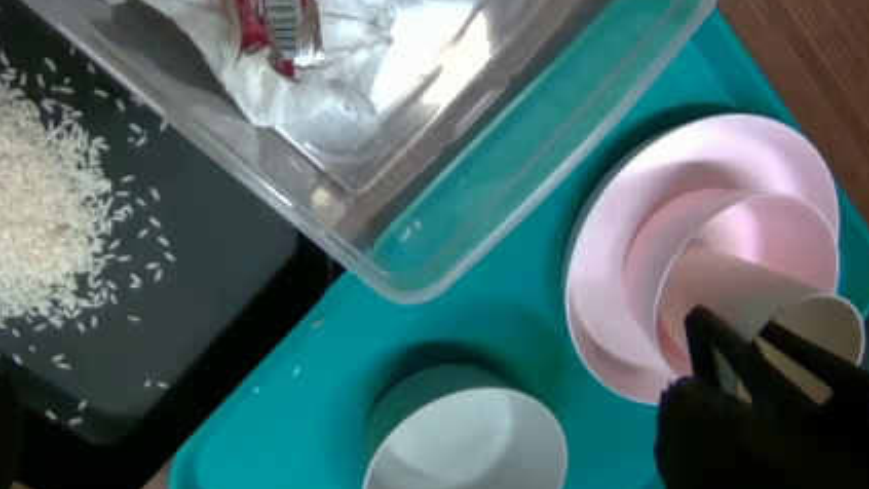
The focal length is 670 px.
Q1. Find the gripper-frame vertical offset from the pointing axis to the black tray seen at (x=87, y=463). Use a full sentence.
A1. The up/down move of the end effector in its own frame that lines it up with the black tray is 229mm down.

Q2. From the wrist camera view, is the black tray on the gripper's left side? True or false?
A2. True.

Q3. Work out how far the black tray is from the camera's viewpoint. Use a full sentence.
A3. The camera is separated from the black tray by 358mm.

